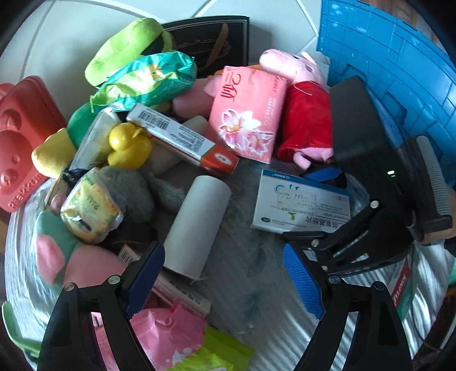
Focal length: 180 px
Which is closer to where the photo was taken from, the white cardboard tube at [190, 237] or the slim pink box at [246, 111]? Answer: The white cardboard tube.
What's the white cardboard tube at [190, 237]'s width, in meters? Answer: 0.043 meters.
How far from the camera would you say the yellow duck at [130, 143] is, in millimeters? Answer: 158 millimeters.
